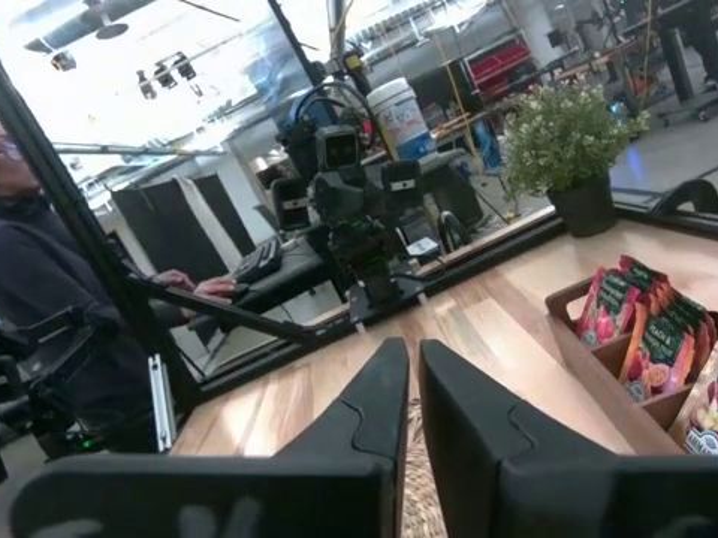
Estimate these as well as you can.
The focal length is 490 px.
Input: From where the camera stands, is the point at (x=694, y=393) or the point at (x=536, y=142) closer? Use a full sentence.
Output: Of the point at (x=694, y=393) and the point at (x=536, y=142), the one in front from the camera's view is the point at (x=694, y=393).
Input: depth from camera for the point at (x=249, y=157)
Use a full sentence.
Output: In camera coordinates, the point at (x=249, y=157) has a depth of 444.1 centimeters.
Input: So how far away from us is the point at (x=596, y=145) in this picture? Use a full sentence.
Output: Relative to the camera, the point at (x=596, y=145) sits at a depth of 60.3 centimeters.
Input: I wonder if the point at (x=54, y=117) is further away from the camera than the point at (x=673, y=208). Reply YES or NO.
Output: YES.
